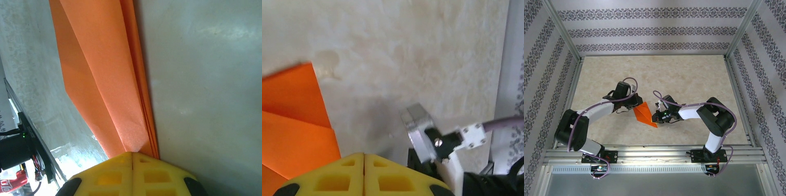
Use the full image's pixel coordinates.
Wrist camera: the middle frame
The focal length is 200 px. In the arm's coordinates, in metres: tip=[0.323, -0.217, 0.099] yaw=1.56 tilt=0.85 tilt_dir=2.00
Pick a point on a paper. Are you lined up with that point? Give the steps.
Paper: pixel (268, 129)
Spot straight below the gripper: (287, 126)
Gap right in the picture ≈ -0.013 m
Gap up in the picture ≈ 0.001 m
Picture right, in the arm's axes = (cos(yaw), sin(yaw)) = (cos(1.56), sin(1.56)) = (0.011, 1.000)
Picture up, in the arm's axes = (-sin(yaw), cos(yaw)) = (-1.000, 0.011)
Move = gap right × picture right + gap up × picture up = -0.013 × (0.011, 1.000) + 0.001 × (-1.000, 0.011) = (-0.001, -0.013) m
Goal = tip + move = (0.323, -0.217) + (-0.001, -0.013) = (0.322, -0.230) m
Distance to move = √((-0.001)² + (-0.013)²) = 0.013 m
Lined up (within 0.02 m)? 0.013 < 0.02, so yes
